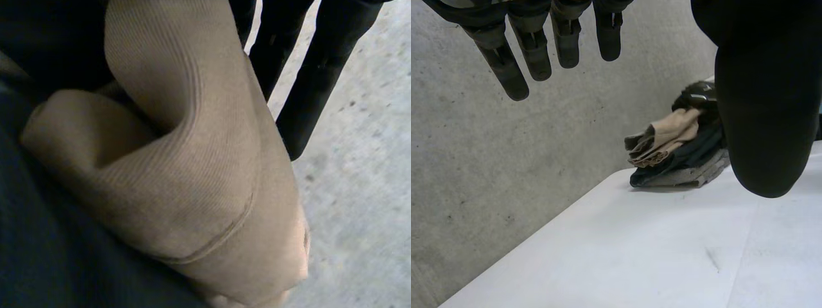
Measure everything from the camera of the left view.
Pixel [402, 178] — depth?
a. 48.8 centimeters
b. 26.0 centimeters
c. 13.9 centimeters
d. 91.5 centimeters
a
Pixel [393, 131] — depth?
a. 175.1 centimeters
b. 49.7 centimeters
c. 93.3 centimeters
b
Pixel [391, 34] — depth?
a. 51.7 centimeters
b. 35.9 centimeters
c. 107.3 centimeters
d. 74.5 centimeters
a
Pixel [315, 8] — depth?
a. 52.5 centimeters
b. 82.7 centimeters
a
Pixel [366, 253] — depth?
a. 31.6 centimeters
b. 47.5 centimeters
b
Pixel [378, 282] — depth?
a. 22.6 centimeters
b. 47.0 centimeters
b
